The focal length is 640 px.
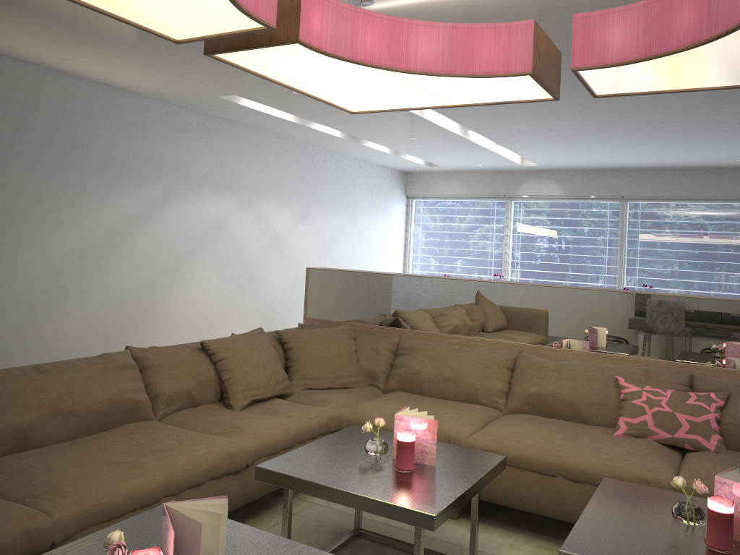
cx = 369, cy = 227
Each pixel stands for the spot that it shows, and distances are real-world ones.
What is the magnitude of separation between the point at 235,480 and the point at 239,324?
514cm

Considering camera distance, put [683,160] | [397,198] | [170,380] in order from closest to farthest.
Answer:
[170,380]
[683,160]
[397,198]

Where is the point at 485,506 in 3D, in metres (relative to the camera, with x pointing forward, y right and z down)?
(2.94, 0.53, 1.29)

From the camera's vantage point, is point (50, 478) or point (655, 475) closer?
point (50, 478)

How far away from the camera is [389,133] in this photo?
743cm

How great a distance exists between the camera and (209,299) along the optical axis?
7.01 m

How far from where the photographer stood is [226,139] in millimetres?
7177

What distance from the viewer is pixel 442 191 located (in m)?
10.8

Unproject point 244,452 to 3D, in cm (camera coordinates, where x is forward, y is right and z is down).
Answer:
(243, -48, 86)

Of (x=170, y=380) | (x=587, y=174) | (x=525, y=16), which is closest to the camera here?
(x=170, y=380)

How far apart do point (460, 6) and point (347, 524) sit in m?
2.65

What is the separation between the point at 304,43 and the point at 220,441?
1.53m

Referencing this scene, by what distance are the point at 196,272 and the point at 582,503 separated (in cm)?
516

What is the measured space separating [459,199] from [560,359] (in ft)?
24.6

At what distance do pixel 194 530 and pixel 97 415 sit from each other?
125 centimetres

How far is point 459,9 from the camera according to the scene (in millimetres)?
3532

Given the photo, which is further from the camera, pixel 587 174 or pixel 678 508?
pixel 587 174

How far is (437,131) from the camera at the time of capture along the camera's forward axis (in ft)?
23.6

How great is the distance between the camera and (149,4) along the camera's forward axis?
206 centimetres

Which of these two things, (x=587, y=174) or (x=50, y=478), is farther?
(x=587, y=174)

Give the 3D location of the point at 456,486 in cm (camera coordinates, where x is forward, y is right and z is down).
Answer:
(204, 28, 83)

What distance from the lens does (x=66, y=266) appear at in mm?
5504

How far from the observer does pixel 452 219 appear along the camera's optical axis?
10.8 metres
